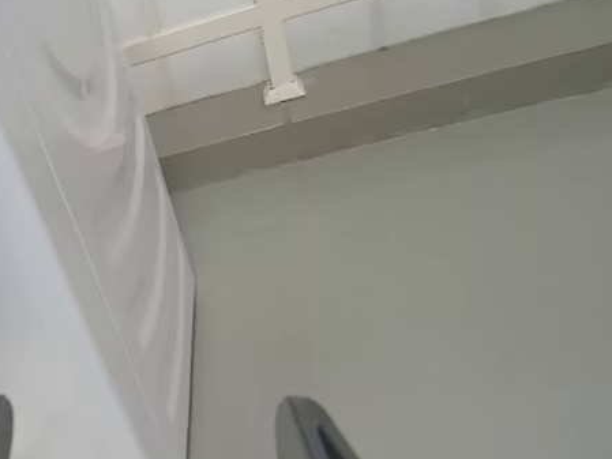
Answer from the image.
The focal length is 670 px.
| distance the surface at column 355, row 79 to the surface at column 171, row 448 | 946mm |
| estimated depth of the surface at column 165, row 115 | 1458mm |
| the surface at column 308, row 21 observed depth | 1498mm |
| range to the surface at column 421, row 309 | 870mm |
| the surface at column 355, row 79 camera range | 1405mm |
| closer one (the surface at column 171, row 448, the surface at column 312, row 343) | The surface at column 171, row 448 |
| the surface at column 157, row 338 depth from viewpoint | 673mm |
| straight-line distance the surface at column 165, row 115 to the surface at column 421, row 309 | 806mm |
